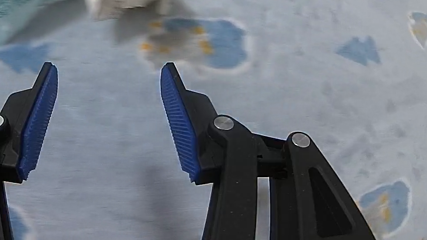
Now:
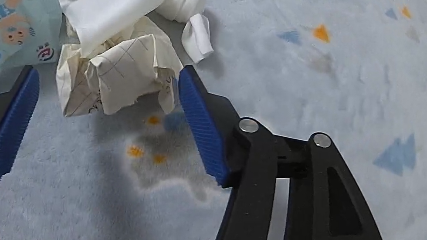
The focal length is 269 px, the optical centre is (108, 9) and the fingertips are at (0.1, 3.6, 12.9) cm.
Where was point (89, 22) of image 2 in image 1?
out of view
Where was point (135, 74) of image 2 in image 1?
out of view
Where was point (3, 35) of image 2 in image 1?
out of view
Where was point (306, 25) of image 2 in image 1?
out of view
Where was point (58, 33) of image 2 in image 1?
out of view
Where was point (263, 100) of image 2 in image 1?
[233, 8]
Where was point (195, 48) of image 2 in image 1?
out of view
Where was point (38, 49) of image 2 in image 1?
out of view
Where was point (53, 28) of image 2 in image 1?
out of view
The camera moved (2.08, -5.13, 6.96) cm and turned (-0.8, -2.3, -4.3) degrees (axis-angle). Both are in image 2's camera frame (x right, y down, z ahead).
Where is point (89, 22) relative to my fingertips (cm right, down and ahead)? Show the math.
In image 1: out of view, so can't triangulate
Depth by eye ≈ 14.7 cm
Right of the camera = (x - centre x) * depth / focal length = (89 - 108) * 14.7 / 269 = -1.0 cm
Down from the camera = (y - centre y) * depth / focal length = (22 - 9) * 14.7 / 269 = 0.7 cm
From the fingertips = (right, down, depth) - fingertips = (-1.0, 0.7, 14.7) - (0.1, 3.6, 12.9) = (-1.1, -2.9, 1.8) cm
If I closed now, would that point be between the fingertips? no
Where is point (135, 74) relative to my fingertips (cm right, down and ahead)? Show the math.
In image 1: out of view, so can't triangulate
Depth by eye ≈ 11.7 cm
Right of the camera = (x - centre x) * depth / focal length = (135 - 108) * 11.7 / 269 = 1.2 cm
Down from the camera = (y - centre y) * depth / focal length = (74 - 9) * 11.7 / 269 = 2.8 cm
From the fingertips = (right, down, depth) - fingertips = (1.2, 2.8, 11.7) - (0.1, 3.6, 12.9) = (1.1, -0.8, -1.2) cm
If I closed now, would that point be between the fingertips? maybe
